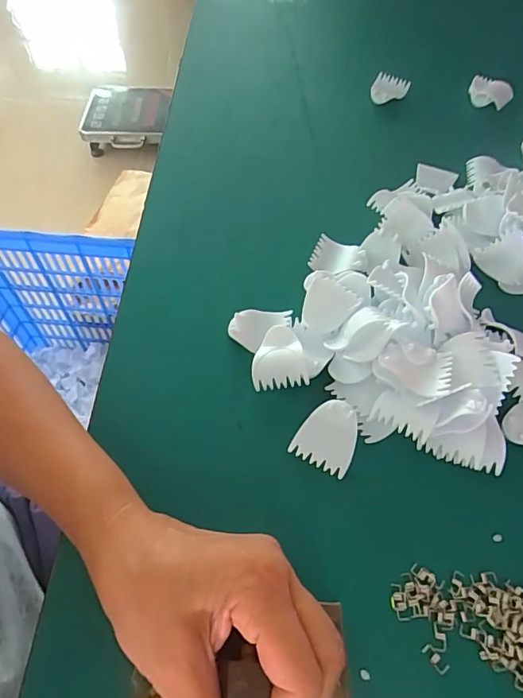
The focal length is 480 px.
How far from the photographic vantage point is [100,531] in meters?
0.230

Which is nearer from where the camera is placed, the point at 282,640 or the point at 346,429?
the point at 282,640

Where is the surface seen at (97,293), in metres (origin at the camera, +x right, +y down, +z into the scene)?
(-0.340, -0.114, 0.984)

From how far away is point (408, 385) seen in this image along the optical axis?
1.036ft

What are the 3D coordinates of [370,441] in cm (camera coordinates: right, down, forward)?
(7.4, 6.3, 32.2)

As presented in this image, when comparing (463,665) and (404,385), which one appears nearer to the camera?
(463,665)

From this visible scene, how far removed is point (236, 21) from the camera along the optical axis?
701mm

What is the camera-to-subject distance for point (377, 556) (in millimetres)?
284

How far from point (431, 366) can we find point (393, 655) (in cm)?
17.2

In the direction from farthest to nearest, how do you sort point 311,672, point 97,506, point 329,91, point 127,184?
point 127,184
point 329,91
point 97,506
point 311,672

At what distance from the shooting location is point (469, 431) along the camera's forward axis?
1.007 feet

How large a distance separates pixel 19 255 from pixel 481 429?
86.3 cm

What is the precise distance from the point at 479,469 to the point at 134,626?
227 mm

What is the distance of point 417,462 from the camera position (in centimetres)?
31.7

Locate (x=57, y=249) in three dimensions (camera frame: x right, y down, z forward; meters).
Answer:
(-0.372, -0.182, 0.867)

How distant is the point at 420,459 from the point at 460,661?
11.2 cm

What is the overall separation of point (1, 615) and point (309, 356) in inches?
10.70

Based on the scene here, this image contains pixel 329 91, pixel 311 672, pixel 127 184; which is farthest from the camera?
pixel 127 184

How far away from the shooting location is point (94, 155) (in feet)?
5.105

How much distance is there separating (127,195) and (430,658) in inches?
52.05

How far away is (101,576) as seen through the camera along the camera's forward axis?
8.74 inches

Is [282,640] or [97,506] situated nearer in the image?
[282,640]

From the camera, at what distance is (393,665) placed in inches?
10.00
